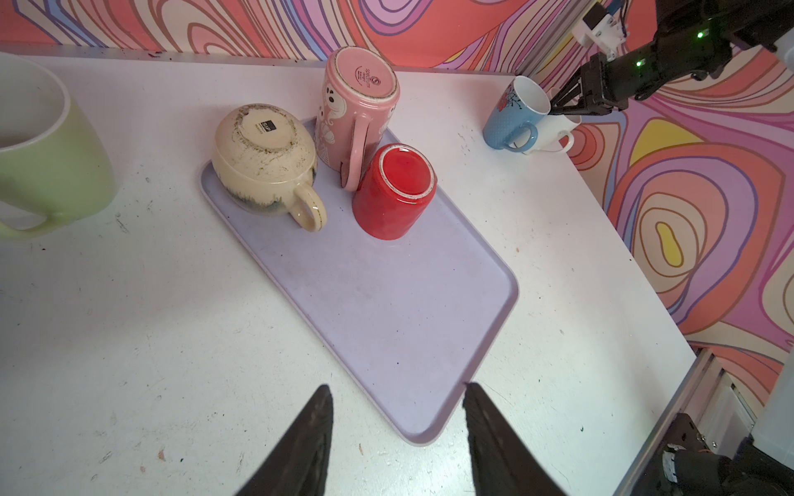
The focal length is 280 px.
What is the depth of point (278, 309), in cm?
29.4
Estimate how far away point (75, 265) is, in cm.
24.5
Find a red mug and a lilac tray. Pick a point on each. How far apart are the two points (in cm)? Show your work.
Red mug: pixel (397, 189), depth ~ 30.7 cm
Lilac tray: pixel (387, 321), depth ~ 33.2 cm
Difference across the image ~ 14.4 cm
Depth difference = 33.2 - 30.7 = 2.5 cm
Straight-line distance = sqrt(difference across the image**2 + depth difference**2) = sqrt(14.4**2 + 2.5**2) = 14.6 cm
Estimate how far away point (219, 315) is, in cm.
27.1
